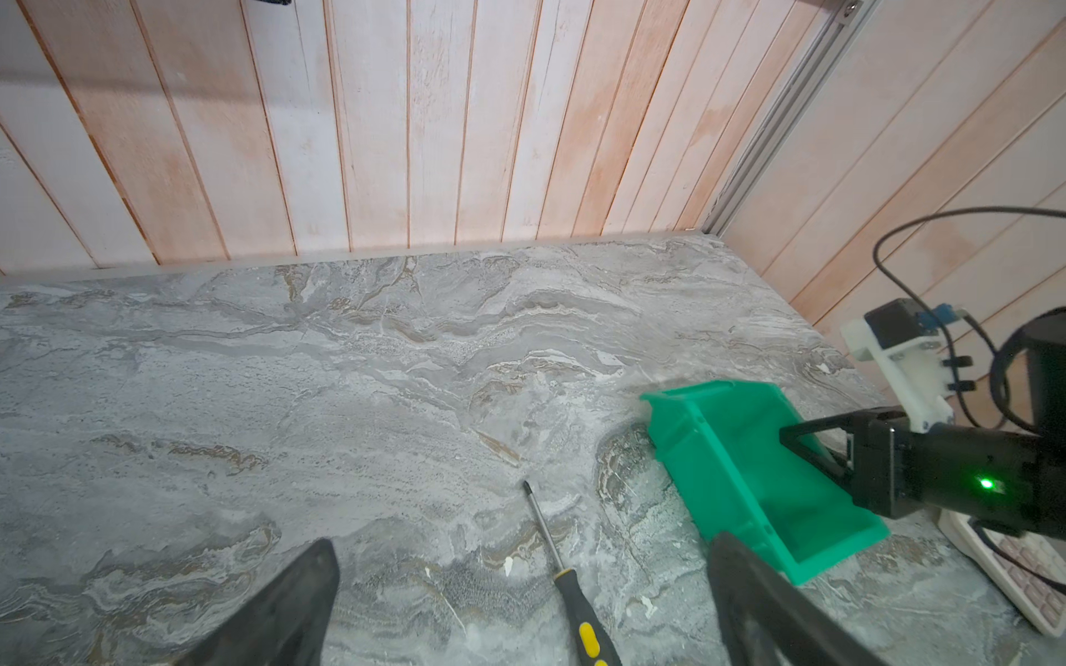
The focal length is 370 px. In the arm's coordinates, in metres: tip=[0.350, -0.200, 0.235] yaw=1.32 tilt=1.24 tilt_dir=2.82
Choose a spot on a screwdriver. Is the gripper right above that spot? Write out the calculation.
Screwdriver: pixel (568, 581)
Going straight down, the gripper lands at: (451, 664)
Offset right in the picture ≈ 0.083 m
Offset up in the picture ≈ 0.046 m
Picture right, in the arm's axes = (cos(yaw), sin(yaw)) = (cos(1.32), sin(1.32)) = (0.248, 0.969)
Picture up, in the arm's axes = (-sin(yaw), cos(yaw)) = (-0.969, 0.248)
Move = offset right × picture right + offset up × picture up = 0.083 × (0.248, 0.969) + 0.046 × (-0.969, 0.248) = (-0.024, 0.092) m
New position = tip + move = (0.350, -0.200) + (-0.024, 0.092) = (0.326, -0.108) m
Length of the move = √((-0.024)² + 0.092²) = 0.095 m
Lined up (within 0.02 m)? 0.095 ≥ 0.02, so no
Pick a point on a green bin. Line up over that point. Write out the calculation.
Green bin: pixel (750, 461)
Going straight down, the gripper lands at: (451, 664)
Offset right in the picture ≈ 0.302 m
Offset up in the picture ≈ 0.164 m
Picture right, in the arm's axes = (cos(yaw), sin(yaw)) = (cos(1.32), sin(1.32)) = (0.248, 0.969)
Picture up, in the arm's axes = (-sin(yaw), cos(yaw)) = (-0.969, 0.248)
Move = offset right × picture right + offset up × picture up = 0.302 × (0.248, 0.969) + 0.164 × (-0.969, 0.248) = (-0.084, 0.333) m
New position = tip + move = (0.350, -0.200) + (-0.084, 0.333) = (0.266, 0.133) m
Length of the move = √((-0.084)² + 0.333²) = 0.343 m
Lined up to begin with (within 0.02 m)? 0.343 ≥ 0.02, so no
